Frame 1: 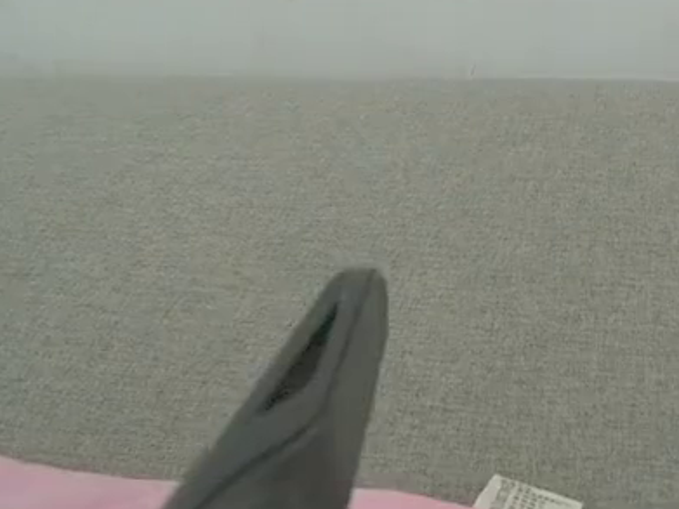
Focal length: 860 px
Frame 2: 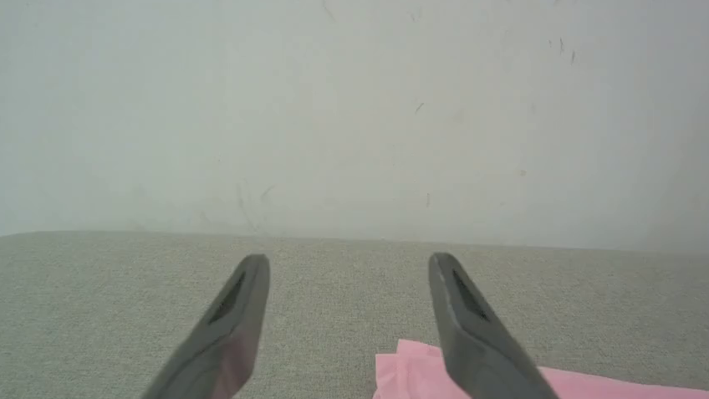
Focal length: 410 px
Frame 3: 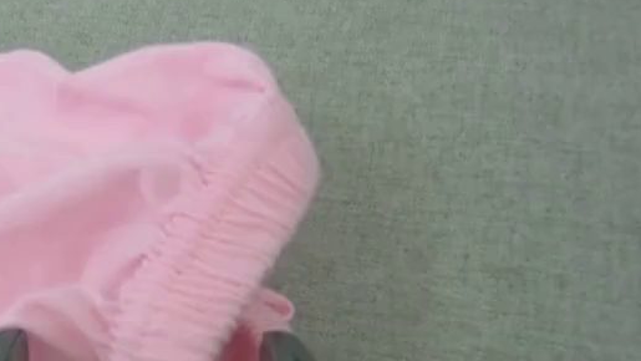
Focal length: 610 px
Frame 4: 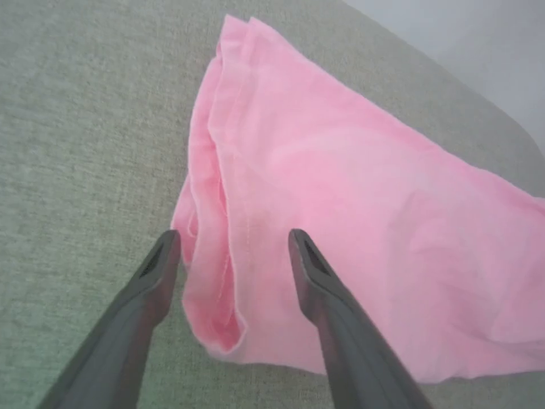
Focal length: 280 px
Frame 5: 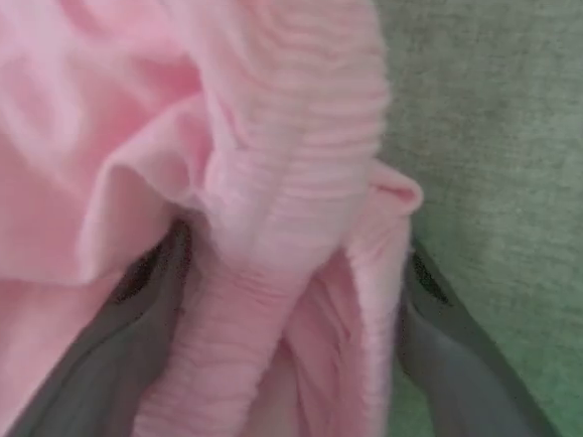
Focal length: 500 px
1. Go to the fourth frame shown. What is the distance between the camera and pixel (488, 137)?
Looks like 33.2 centimeters.
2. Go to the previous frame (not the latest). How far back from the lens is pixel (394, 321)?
Estimated at 15.4 centimeters.
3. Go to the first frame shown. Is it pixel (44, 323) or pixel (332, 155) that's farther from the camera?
Pixel (332, 155), it's more distant.
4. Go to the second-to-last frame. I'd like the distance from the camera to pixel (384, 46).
About 28.6 centimeters from the camera.
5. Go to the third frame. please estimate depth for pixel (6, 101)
Roughly 17.5 centimeters.
